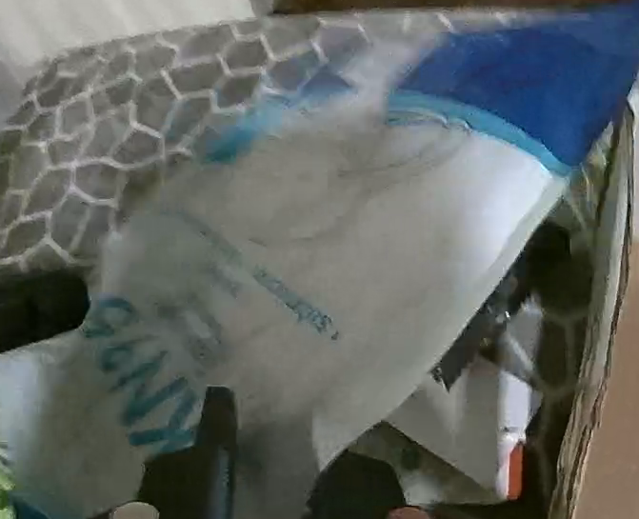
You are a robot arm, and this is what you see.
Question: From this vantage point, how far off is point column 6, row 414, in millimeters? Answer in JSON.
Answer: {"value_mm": 155}

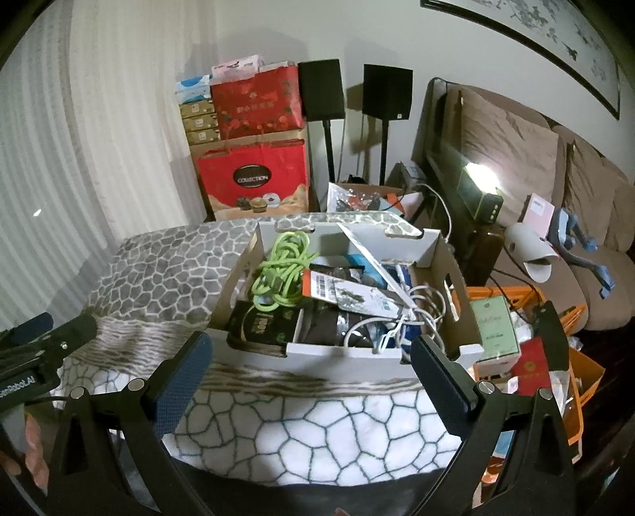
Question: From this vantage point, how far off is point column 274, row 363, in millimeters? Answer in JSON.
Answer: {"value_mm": 201}

